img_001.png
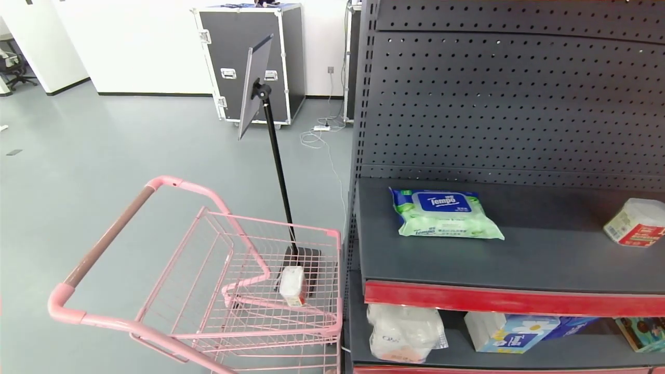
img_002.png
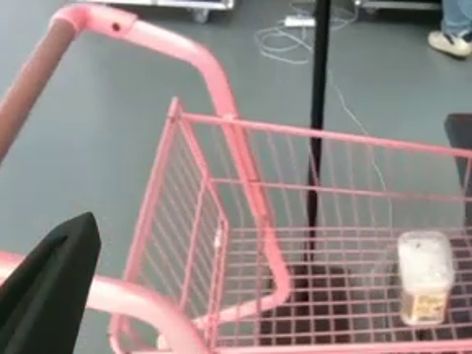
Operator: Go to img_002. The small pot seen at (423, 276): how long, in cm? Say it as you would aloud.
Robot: Twelve centimetres
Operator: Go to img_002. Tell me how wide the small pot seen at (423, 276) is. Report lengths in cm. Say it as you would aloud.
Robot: Six centimetres
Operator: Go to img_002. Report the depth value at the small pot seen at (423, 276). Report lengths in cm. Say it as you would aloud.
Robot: Sixty-three centimetres
